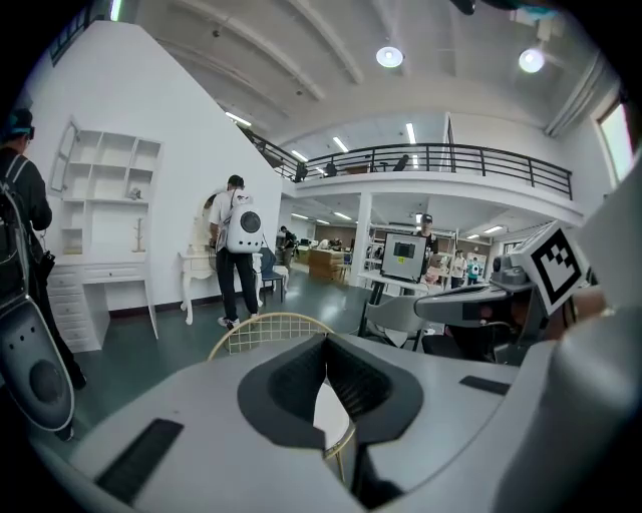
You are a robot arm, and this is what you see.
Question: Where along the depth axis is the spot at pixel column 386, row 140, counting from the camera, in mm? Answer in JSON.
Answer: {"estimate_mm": 4569}

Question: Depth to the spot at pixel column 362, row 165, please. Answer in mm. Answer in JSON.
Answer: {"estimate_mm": 3470}

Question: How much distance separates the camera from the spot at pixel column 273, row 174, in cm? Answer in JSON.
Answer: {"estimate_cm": 227}

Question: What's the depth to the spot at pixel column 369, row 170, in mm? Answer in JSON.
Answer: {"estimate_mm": 3434}

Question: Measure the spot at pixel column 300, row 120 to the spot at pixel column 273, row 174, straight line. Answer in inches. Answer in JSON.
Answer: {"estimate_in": 148}

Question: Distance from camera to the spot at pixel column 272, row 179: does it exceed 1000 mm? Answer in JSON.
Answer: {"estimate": true}

